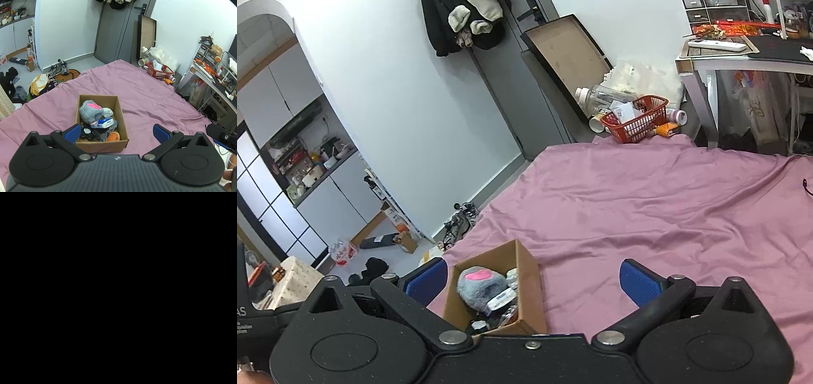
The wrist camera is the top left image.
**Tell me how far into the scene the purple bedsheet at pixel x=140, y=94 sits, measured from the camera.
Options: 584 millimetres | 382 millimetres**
584 millimetres

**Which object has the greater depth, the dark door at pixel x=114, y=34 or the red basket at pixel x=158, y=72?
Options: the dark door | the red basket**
the dark door

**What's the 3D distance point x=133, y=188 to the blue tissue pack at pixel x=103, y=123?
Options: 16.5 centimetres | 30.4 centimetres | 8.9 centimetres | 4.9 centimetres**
30.4 centimetres

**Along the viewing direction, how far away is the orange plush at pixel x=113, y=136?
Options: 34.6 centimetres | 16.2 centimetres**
34.6 centimetres

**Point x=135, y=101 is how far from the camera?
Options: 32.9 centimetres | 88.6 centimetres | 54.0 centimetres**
54.0 centimetres

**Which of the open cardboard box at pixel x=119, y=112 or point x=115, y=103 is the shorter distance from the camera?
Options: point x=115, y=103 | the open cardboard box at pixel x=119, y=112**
the open cardboard box at pixel x=119, y=112

